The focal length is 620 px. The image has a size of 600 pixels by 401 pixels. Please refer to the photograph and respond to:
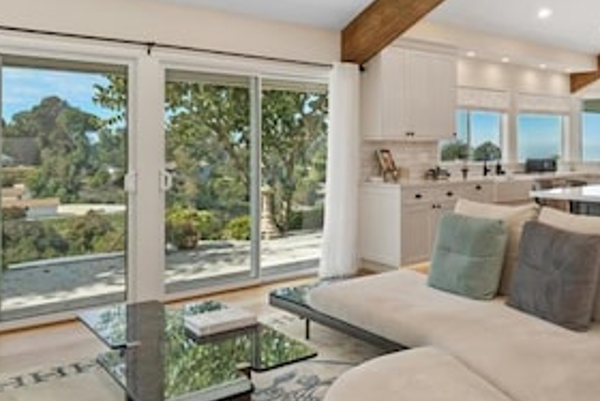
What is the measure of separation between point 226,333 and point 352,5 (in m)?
3.51

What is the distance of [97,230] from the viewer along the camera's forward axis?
17.4ft

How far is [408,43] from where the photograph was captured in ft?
20.6

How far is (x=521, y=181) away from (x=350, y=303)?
453 cm

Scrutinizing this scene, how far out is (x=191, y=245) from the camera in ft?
19.1

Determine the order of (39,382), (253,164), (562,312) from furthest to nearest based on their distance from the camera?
(253,164) > (39,382) > (562,312)

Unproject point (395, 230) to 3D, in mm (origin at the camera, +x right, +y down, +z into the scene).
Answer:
(988, 287, 6264)

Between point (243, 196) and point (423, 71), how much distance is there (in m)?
2.32

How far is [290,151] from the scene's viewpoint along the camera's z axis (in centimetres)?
632

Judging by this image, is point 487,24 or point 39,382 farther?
point 487,24

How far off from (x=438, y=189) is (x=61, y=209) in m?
3.57

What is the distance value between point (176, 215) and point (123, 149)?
760 millimetres

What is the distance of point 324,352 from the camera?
4080 mm

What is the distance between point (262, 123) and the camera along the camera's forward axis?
6029mm

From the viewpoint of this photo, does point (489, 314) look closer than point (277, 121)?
Yes

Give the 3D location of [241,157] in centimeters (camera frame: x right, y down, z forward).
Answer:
(-52, -43, 598)

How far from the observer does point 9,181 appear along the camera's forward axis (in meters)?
4.89

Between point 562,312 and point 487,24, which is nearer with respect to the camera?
point 562,312

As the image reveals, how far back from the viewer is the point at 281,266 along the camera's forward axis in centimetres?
639

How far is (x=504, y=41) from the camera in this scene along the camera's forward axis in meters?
7.24

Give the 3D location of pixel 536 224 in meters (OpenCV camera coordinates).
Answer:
(1.33, 0.13, 3.33)

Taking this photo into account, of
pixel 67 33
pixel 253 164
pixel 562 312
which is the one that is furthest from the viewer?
pixel 253 164

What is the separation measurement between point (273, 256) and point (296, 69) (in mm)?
1854
